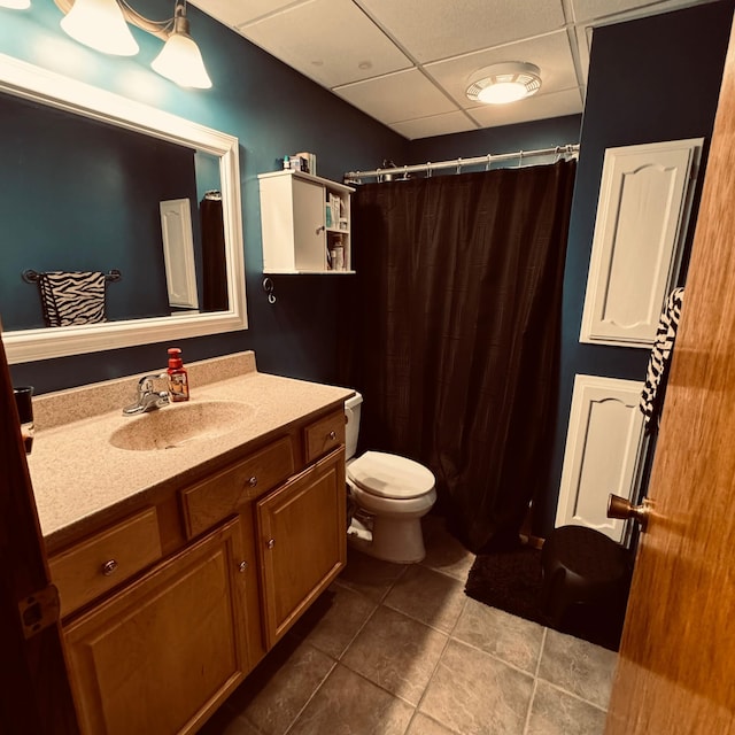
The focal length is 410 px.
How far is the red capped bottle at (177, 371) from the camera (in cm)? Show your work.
Edges: (175, 347), (179, 402)
True size ≈ 19.6 cm
Size in pixels = sqrt((179 - 175)^2 + (402 - 347)^2) = 55 px
Depth = focal length * true size / size in pixels = 410 * 19.6 / 55 = 146.1 cm
